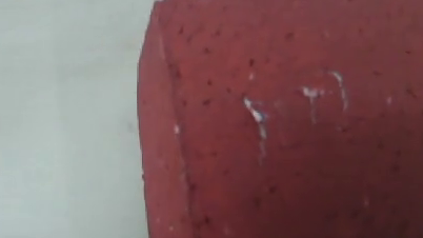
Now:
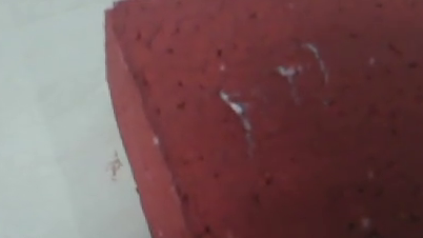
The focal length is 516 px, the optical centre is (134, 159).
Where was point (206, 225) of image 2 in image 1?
moved
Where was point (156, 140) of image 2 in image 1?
moved
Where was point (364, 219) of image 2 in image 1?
moved
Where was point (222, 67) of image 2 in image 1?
moved
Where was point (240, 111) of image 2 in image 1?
moved
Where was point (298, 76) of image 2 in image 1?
moved
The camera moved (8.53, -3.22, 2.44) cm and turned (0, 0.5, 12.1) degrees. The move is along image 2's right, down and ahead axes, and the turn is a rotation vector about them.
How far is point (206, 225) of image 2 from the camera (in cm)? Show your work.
In image 1: it moved, so can't triangulate
Depth by eye ≈ 10.0 cm
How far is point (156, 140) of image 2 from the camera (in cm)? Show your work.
In image 1: it moved, so can't triangulate
Depth by eye ≈ 10.5 cm
